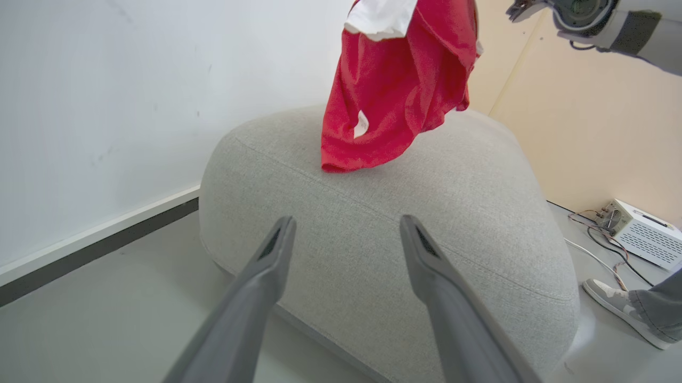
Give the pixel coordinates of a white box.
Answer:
(639, 233)

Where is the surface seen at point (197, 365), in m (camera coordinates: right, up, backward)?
(-0.031, -0.035, -0.055)

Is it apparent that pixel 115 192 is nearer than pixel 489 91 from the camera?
Yes

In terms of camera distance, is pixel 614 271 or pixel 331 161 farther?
pixel 614 271

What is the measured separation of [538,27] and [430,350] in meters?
1.52

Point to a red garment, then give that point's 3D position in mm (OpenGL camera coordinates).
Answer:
[394,90], at (63, 133, -306)

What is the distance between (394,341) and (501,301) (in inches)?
5.45

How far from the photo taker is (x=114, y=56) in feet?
1.26

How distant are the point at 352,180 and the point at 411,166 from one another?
0.309 ft

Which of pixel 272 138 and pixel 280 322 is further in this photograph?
pixel 280 322

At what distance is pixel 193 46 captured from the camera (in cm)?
48.6

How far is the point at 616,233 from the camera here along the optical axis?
1246mm

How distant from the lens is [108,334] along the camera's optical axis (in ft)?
1.32

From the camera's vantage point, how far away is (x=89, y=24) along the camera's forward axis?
341 millimetres

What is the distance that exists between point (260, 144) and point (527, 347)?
1.333ft

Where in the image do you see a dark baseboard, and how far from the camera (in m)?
(99, 251), 0.494 m

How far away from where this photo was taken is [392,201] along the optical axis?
31.8 cm

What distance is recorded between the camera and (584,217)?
1.41 metres

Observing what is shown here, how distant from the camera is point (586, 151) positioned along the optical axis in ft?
4.17

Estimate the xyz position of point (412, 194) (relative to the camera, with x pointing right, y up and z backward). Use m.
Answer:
(0.090, 0.010, -0.328)

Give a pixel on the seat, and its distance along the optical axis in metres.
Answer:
(453, 223), 0.308 metres
